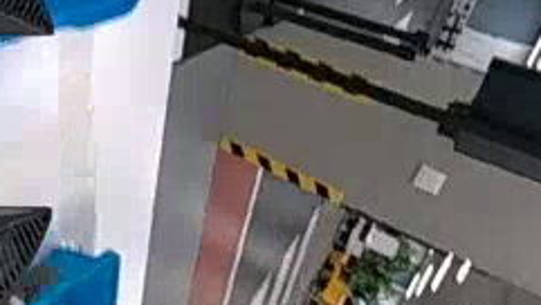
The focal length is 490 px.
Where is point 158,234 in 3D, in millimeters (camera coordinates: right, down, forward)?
(-650, 470, 2765)

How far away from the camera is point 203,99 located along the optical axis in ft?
8.427

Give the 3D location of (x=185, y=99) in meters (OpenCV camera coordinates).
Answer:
(-0.430, -0.264, 2.382)

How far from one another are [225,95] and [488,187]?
141.6 centimetres

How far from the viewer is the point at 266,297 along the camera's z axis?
6.795 meters

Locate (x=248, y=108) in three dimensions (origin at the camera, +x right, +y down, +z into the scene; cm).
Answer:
(-13.8, -25.5, 280.9)

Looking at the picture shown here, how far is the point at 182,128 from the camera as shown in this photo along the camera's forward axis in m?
2.498

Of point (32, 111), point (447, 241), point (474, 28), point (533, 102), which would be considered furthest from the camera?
point (474, 28)

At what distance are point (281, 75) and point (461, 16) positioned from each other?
420.04 inches

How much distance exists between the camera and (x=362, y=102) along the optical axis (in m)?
2.500

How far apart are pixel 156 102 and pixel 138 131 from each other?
0.159ft

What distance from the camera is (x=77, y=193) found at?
1.944ft

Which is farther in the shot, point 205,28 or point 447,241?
point 447,241

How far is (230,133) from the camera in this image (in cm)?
293.4

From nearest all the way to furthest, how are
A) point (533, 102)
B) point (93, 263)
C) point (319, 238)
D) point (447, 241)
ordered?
point (93, 263)
point (533, 102)
point (447, 241)
point (319, 238)

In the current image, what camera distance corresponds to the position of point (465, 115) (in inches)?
62.60

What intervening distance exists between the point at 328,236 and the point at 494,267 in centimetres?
773.8

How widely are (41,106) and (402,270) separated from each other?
11530 mm

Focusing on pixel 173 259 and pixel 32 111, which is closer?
pixel 32 111

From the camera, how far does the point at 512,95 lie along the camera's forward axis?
5.160 feet

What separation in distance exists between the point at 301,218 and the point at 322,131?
13.762 feet

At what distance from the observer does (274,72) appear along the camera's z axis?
104.30 inches

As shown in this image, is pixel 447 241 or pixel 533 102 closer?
pixel 533 102
